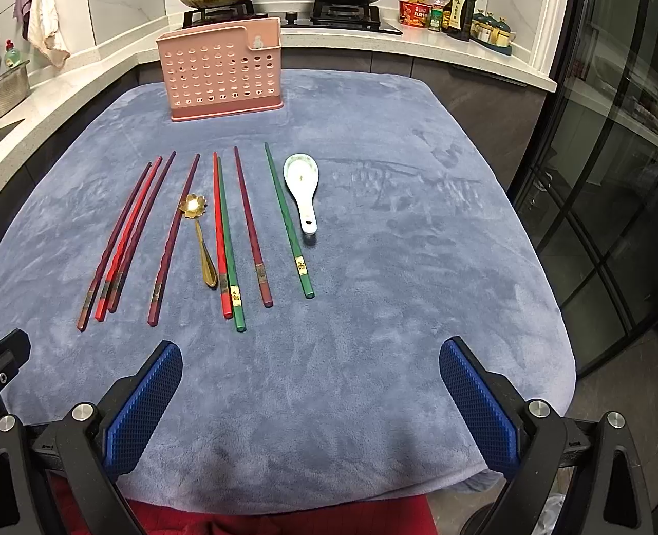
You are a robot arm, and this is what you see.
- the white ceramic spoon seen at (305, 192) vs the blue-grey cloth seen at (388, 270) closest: blue-grey cloth
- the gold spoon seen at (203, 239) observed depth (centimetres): 28.8
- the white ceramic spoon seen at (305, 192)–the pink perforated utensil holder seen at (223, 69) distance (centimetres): 25.8
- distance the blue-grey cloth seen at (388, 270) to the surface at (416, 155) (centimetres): 20.3
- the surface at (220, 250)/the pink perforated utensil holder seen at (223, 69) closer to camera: surface at (220, 250)
